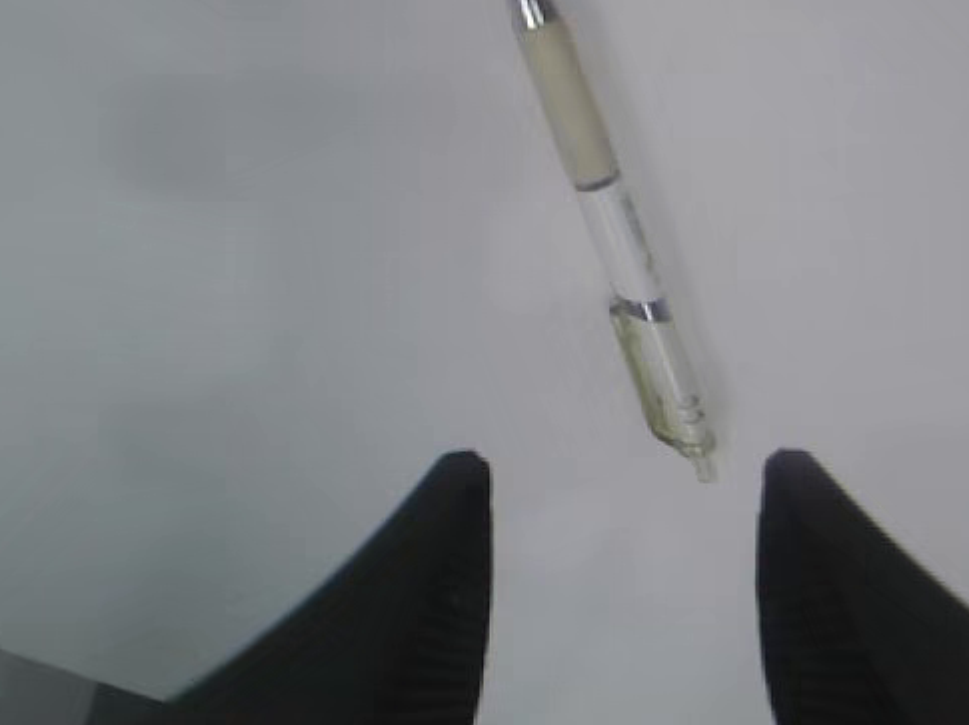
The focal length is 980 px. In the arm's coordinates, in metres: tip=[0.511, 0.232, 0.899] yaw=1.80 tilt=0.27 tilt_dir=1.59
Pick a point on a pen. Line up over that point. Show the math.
Pen: at (604, 208)
Spot straight below the gripper: (482, 186)
Error right in the picture ≈ 0.027 m
Error up in the picture ≈ -0.005 m
Picture right, in the arm's axes = (cos(yaw), sin(yaw)) = (cos(1.80), sin(1.80)) = (-0.227, 0.974)
Picture up, in the arm's axes = (-sin(yaw), cos(yaw)) = (-0.974, -0.227)
Move = error right × picture right + error up × picture up = 0.027 × (-0.227, 0.974) + (-0.005) × (-0.974, -0.227) = (-0.001, 0.027) m
New position = tip + move = (0.511, 0.232) + (-0.001, 0.027) = (0.510, 0.259) m
Distance to move = √((-0.001)² + 0.027²) = 0.027 m
Lined up before the move (within 0.02 m)? 0.027 ≥ 0.02, so no
